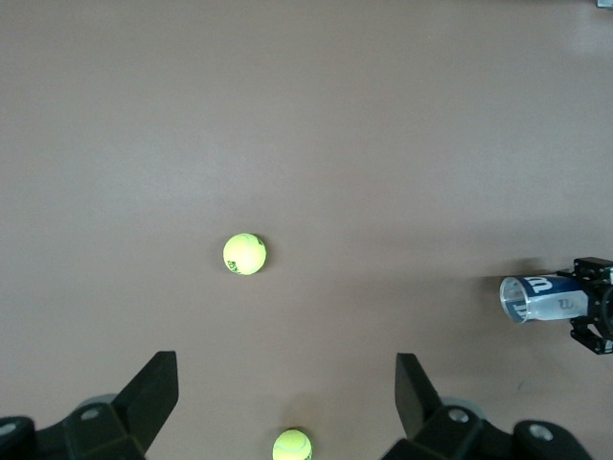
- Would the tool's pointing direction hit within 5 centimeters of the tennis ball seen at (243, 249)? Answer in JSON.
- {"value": false}
